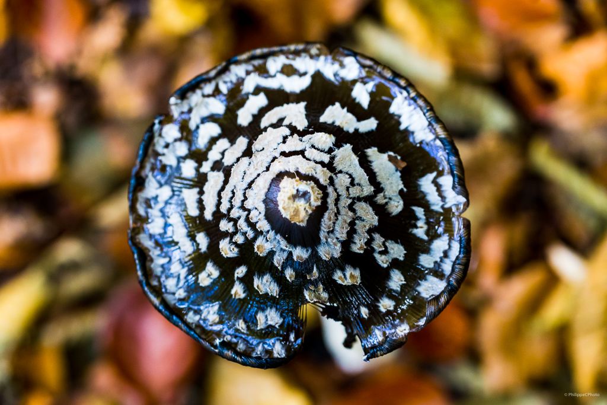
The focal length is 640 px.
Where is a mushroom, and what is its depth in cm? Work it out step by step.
Position in the image: (299, 204)
Edge pixels: (131, 211), (466, 199)
Size in the image = √((466 − 131)² + (211 − 199)²) = 335 px
Actual size ≈ 7.2 cm
Depth = focal length × actual size ÷ size in the image = 640 × 7.2 ÷ 335 = 13.8 cm
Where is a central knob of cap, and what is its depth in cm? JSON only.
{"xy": [298, 199], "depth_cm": 12.6}
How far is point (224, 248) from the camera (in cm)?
13.7
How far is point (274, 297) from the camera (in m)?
0.14
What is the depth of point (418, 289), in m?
0.13
